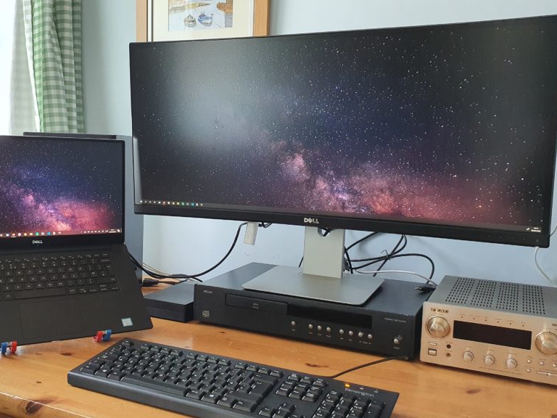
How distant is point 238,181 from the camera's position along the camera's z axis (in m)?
1.04

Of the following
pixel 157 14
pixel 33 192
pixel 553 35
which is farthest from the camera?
pixel 157 14

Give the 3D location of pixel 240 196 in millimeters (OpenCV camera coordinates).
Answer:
(-73, -24, 1047)

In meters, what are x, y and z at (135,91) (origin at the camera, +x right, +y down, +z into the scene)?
(-0.28, -0.23, 1.09)

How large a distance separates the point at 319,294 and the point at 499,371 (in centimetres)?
30

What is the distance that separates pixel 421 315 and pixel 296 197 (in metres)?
0.30

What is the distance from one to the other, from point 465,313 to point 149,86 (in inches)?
27.9

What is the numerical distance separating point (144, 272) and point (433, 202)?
802 mm

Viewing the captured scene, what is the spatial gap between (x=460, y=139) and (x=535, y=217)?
163mm

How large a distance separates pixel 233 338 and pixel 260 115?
408 millimetres

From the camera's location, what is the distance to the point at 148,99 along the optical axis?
108cm

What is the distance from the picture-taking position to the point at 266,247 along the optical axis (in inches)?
55.8

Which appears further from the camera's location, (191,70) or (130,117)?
(130,117)

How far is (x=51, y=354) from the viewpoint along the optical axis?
2.83ft

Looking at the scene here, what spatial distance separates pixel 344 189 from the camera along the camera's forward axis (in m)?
0.98

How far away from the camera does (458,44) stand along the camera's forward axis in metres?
0.88

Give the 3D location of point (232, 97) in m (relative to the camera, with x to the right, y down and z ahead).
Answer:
(-0.09, -0.21, 1.03)

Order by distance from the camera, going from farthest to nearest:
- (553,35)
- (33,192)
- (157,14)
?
(157,14) > (33,192) > (553,35)

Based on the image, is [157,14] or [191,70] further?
[157,14]

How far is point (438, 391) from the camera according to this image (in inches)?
31.3

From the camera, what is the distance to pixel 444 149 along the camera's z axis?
905 mm

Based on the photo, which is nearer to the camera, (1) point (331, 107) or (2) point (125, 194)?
(1) point (331, 107)

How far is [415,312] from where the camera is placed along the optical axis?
2.98 ft
